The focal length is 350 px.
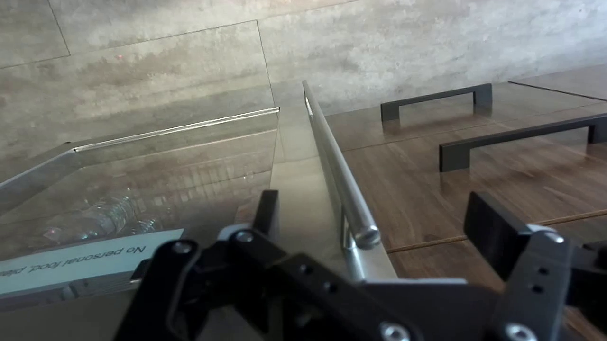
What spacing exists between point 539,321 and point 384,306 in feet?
0.101

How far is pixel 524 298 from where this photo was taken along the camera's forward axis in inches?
3.11

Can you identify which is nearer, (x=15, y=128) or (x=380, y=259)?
(x=380, y=259)

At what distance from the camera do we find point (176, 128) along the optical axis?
29.07 inches

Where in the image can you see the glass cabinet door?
[299, 189]

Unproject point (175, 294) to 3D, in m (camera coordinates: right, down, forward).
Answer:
(-0.034, 0.032, 0.090)

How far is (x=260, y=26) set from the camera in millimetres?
838

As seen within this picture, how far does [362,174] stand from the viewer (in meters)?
0.468

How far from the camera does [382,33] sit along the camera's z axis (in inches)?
33.80

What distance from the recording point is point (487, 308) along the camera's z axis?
0.083m

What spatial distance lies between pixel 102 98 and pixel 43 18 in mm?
209

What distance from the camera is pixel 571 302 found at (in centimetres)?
11.4

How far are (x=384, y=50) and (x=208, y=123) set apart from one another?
0.471 m

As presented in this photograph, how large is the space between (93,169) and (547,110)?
862 mm

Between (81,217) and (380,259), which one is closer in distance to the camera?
(380,259)

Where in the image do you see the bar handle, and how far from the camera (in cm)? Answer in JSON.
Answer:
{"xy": [349, 195], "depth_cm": 20.0}

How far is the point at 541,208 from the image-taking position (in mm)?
322

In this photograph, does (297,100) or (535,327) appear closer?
(535,327)

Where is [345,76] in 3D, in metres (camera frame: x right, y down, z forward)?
(0.101, -0.245, 0.892)
